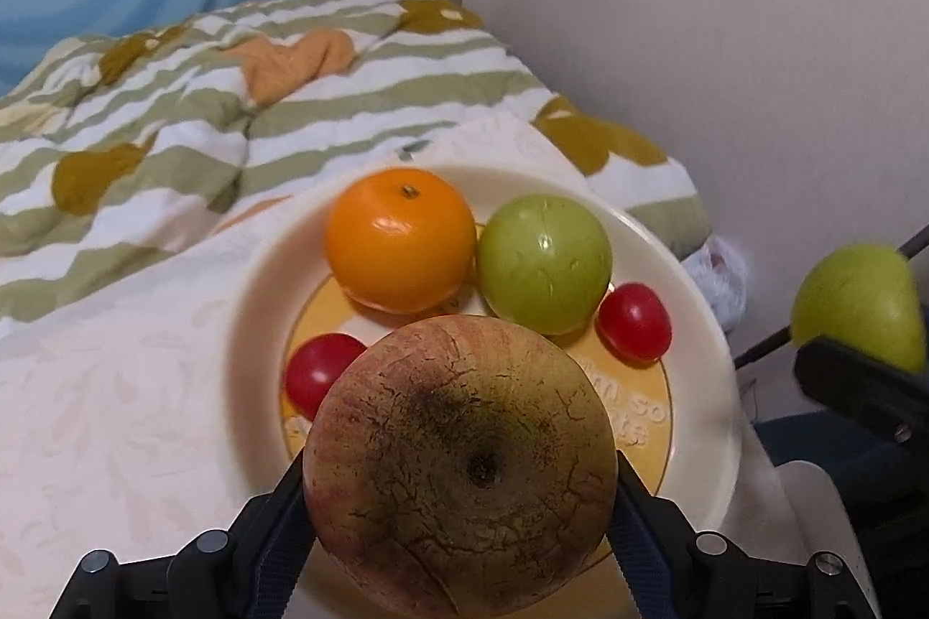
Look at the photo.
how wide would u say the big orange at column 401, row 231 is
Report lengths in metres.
approx. 0.055 m
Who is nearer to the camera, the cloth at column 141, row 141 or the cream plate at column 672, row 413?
the cream plate
